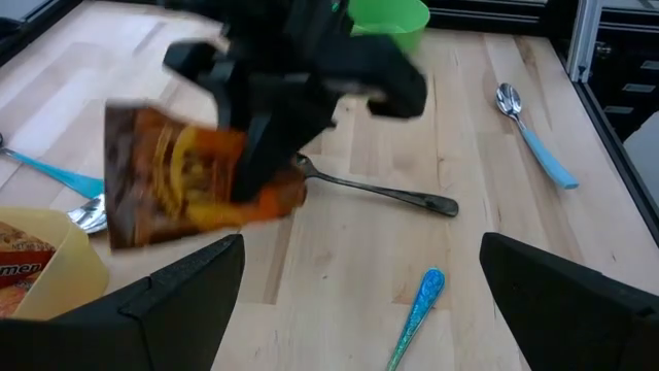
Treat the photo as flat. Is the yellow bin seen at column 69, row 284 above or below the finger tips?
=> below
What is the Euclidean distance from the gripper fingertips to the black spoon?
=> 212mm
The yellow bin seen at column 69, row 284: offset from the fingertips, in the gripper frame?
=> left 177mm, down 74mm and forward 79mm
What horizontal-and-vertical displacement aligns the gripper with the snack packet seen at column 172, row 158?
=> left 93mm and up 11mm
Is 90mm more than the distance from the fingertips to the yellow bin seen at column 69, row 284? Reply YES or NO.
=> NO
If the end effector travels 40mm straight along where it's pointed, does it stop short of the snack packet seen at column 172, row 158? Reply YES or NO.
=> YES
